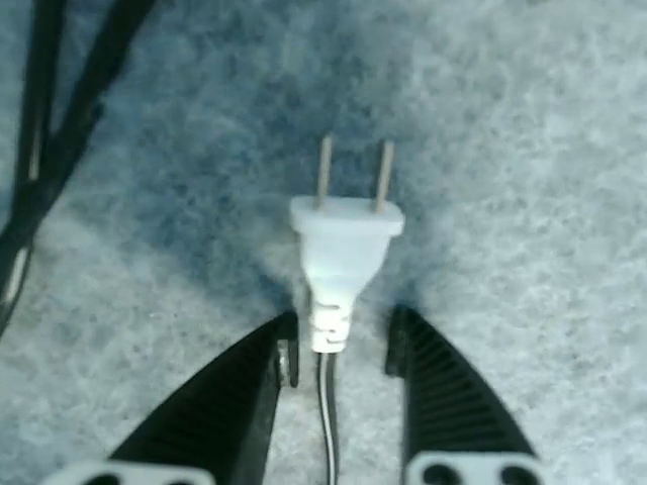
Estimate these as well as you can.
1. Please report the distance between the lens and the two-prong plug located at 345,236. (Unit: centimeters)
11.1
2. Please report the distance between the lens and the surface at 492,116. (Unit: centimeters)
10.6
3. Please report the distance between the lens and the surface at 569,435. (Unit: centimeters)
14.4
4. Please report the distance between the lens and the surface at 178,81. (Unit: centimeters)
10.5
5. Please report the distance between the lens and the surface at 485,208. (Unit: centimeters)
11.5
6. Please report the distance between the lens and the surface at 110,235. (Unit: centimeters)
12.2
